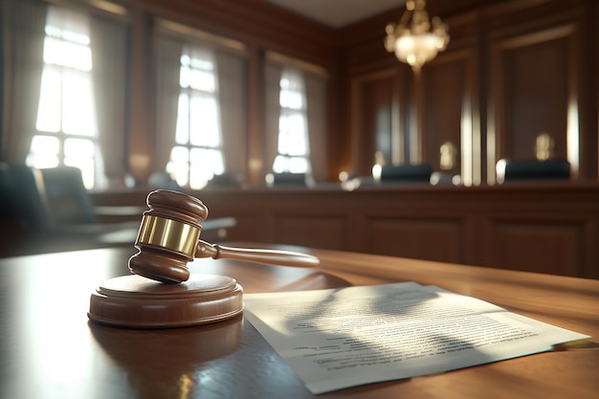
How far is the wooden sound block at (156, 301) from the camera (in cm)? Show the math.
Edge pixels: (89, 301), (242, 301)
Real span ≈ 17.7 cm
Apparent span = 242 - 89 = 153 px
Focal length ≈ 470 px
Depth = focal length · real span / apparent span = 470 · 17.7 / 153 = 54.4 cm
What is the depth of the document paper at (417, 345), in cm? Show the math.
Edge pixels: (282, 358), (588, 336)
Real span ≈ 33.6 cm
Apparent span = √((588 - 282)² + (358 - 336)²) = 307 px
Depth = focal length · real span / apparent span = 470 · 33.6 / 307 = 51.4 cm
